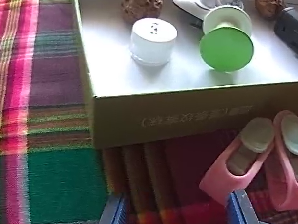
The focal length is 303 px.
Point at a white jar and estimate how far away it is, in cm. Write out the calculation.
Pixel: (152, 40)
Endpoints: (130, 37), (173, 47)
Span in the image = sqrt((173 - 130)^2 + (47 - 37)^2) = 44 px
Physical span: about 2.6 cm
Depth = focal length * physical span / span in the image = 303 * 2.6 / 44 = 17.9 cm
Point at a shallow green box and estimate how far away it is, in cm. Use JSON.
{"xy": [226, 112], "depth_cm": 14.7}
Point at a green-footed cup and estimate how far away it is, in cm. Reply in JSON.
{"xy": [225, 46], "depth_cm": 17.8}
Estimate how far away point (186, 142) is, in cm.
15.6
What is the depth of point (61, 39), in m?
0.185
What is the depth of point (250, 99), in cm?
14.5
